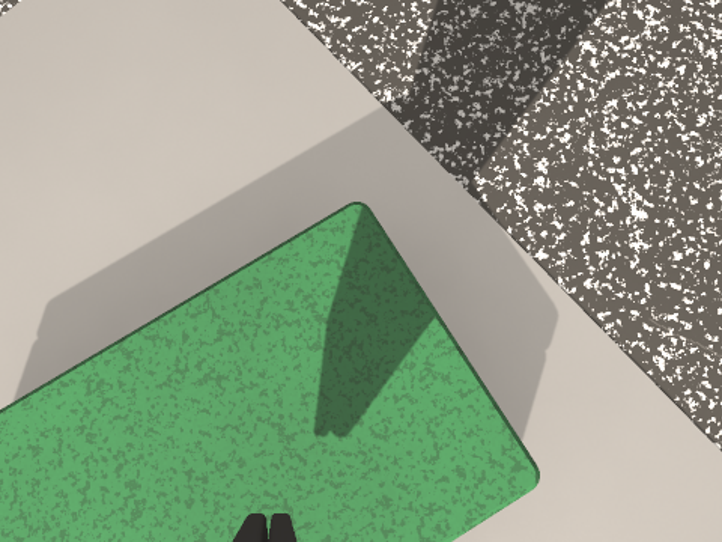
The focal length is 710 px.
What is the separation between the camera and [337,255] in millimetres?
146

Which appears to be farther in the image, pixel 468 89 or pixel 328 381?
pixel 468 89

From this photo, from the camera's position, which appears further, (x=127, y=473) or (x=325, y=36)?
(x=325, y=36)

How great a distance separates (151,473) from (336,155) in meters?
0.087

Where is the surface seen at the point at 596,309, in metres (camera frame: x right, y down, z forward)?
(0.055, 0.009, 0.170)

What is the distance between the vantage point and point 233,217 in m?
0.176

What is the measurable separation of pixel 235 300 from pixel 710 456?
0.110m

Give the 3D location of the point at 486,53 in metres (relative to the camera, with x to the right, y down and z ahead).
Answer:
(0.032, -0.056, 0.186)

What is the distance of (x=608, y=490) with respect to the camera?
6.33 inches

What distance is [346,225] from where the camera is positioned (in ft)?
0.483

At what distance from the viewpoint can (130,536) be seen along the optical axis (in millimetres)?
134

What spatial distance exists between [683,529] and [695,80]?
0.353ft

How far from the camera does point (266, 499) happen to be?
13.5 centimetres

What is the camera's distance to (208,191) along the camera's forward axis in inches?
6.98

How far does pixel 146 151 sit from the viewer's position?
0.180 metres

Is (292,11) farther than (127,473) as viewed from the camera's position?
Yes

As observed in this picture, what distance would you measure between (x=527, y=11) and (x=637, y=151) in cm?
4.6
